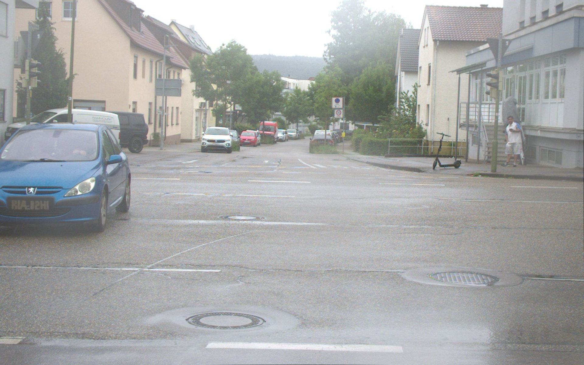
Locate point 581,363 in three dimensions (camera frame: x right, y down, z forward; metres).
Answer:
(2.22, 1.39, 7.93)

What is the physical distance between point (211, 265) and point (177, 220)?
429 centimetres

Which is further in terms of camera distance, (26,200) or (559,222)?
(559,222)

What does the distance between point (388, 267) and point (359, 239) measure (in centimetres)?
221

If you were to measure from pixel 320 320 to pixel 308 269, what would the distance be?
2.74m

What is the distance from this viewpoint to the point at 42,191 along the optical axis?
14296 mm

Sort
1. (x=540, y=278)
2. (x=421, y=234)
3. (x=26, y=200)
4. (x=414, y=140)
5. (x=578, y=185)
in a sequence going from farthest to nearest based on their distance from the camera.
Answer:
(x=414, y=140) → (x=578, y=185) → (x=421, y=234) → (x=26, y=200) → (x=540, y=278)

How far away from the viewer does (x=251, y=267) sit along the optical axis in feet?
39.4

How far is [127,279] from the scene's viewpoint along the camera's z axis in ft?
36.5

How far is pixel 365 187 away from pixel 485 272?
10.5 m

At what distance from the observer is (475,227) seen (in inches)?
636

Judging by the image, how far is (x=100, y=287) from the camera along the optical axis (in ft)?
34.9

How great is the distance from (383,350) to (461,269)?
418cm

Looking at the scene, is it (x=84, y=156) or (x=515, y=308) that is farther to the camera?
(x=84, y=156)

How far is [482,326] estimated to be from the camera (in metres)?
9.06

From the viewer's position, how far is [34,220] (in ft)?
46.9

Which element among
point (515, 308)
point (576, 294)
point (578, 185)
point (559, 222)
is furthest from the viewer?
point (578, 185)

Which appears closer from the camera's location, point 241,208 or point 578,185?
point 241,208

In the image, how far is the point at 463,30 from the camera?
229 feet

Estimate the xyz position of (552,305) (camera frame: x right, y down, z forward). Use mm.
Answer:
(2537, 1221, 10088)

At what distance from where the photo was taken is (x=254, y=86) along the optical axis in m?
73.3

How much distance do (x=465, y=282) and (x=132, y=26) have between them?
171ft

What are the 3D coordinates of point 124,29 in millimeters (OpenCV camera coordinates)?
(-9745, -8721, 61400)
